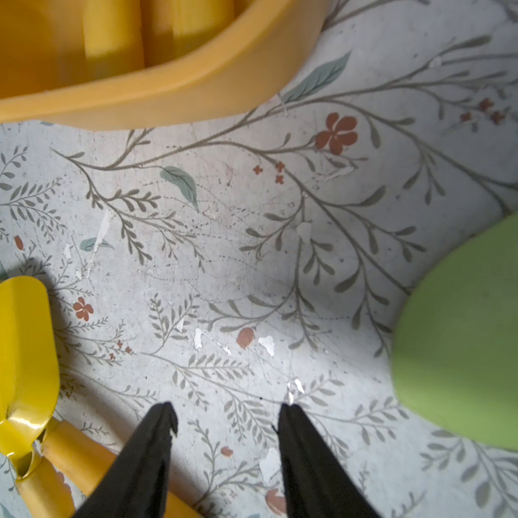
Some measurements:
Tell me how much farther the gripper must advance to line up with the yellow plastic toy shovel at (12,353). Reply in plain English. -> Close to 5.9 centimeters.
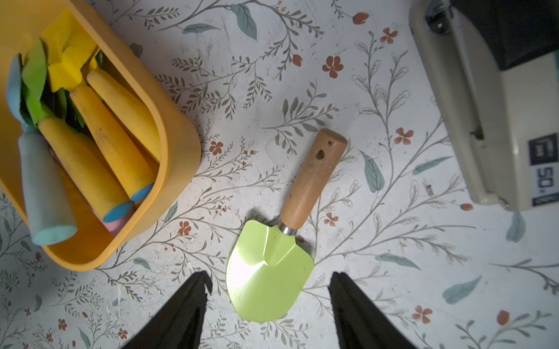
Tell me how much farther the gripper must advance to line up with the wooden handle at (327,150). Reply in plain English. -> Close to 7.0 centimeters.
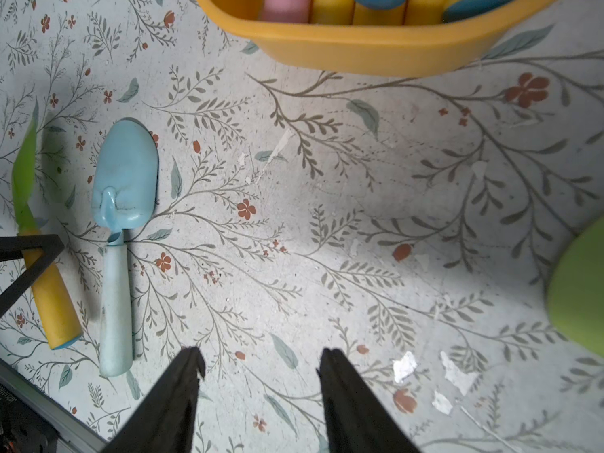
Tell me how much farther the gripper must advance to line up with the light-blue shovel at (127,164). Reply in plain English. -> Close to 15.6 centimeters.
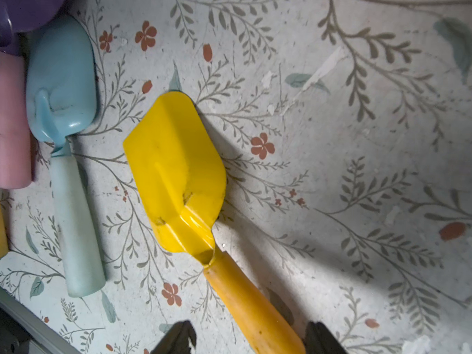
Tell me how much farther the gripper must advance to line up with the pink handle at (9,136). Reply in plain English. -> Close to 12.3 centimeters.
